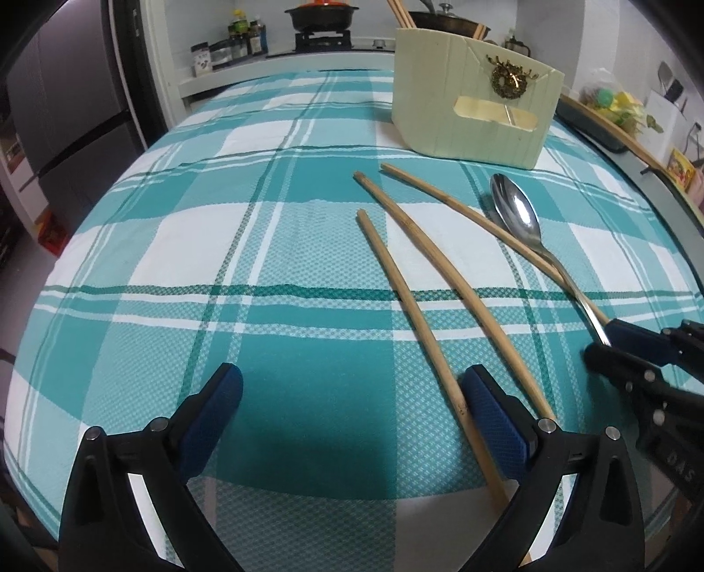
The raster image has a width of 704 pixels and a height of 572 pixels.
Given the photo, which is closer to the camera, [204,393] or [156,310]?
[204,393]

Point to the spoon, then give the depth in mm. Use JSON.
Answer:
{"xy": [518, 220], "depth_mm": 153}

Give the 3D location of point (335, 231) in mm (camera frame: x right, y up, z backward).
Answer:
(-8, 36, -162)

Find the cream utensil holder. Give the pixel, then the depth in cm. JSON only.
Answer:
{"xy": [466, 115], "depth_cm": 18.5}

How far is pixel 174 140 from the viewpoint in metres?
0.297

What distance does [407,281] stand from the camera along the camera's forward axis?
139mm

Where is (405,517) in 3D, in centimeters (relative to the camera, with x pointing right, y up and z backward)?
(2.1, -8.4, -7.4)

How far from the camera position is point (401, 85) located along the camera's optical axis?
0.689 ft

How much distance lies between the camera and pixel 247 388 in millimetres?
107

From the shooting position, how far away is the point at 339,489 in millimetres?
82

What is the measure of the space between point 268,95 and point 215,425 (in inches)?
20.63

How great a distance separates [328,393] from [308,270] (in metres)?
0.066

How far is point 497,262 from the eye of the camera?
0.146 m

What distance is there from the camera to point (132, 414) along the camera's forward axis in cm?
9.3

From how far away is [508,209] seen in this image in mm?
157

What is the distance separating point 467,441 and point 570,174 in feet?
1.125

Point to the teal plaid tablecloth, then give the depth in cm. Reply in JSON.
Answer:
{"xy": [176, 247], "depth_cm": 15.9}

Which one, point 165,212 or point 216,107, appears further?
point 216,107

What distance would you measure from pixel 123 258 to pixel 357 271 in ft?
0.596

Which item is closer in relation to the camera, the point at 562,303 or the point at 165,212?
the point at 562,303
